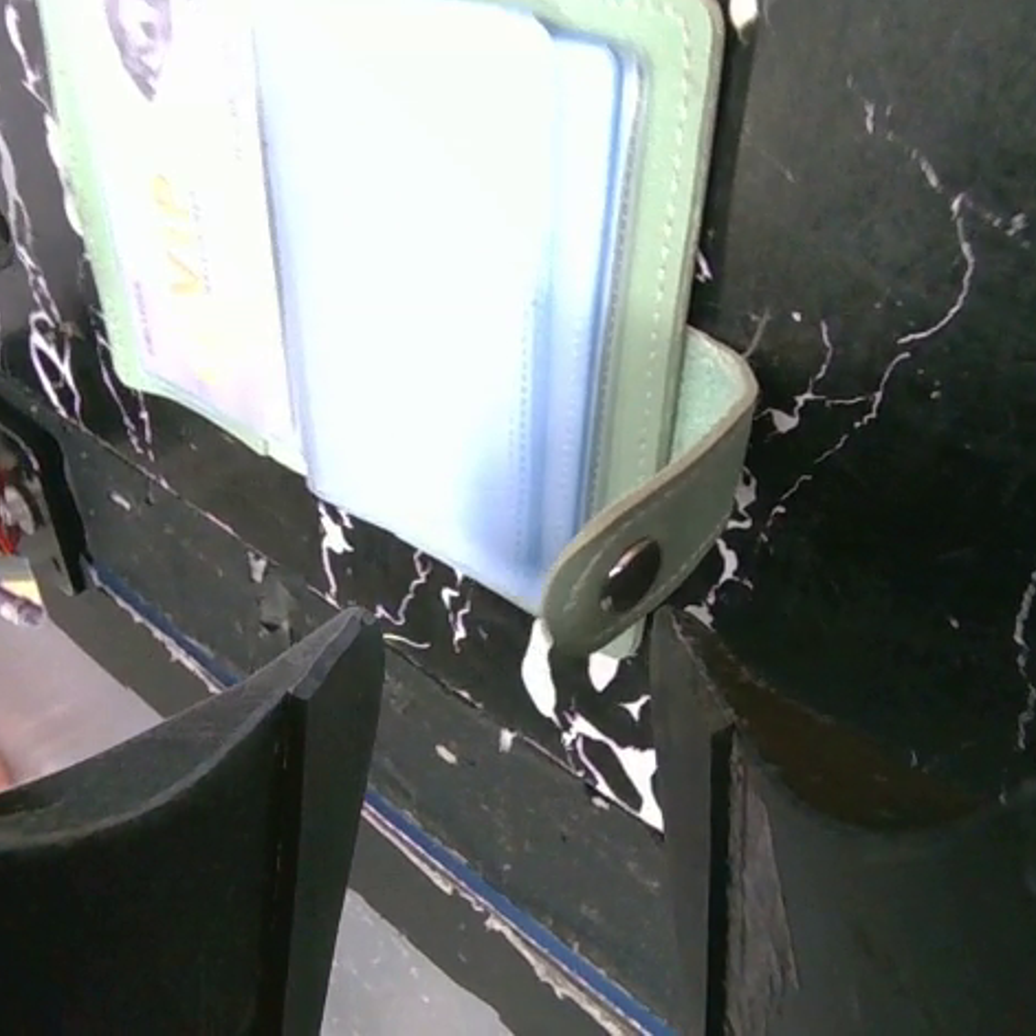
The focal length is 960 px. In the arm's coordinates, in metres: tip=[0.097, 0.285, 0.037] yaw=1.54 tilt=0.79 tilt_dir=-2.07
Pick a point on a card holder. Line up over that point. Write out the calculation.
Card holder: at (386, 166)
Going straight down, the gripper lands at: (611, 563)
Error right in the picture: about -0.039 m
Error up in the picture: about 0.063 m
Picture right, in the arm's axes = (cos(yaw), sin(yaw)) = (cos(1.54), sin(1.54)) = (0.031, 1.000)
Picture up, in the arm's axes = (-sin(yaw), cos(yaw)) = (-1.000, 0.031)
Move = error right * picture right + error up * picture up = -0.039 * (0.031, 1.000) + 0.063 * (-1.000, 0.031) = (-0.064, -0.037) m
Goal = tip + move = (0.097, 0.285) + (-0.064, -0.037) = (0.033, 0.248) m
Distance to move = sqrt((-0.064)^2 + (-0.037)^2) = 0.074 m
Already lined up (within 0.02 m)? 0.074 >= 0.02, so no
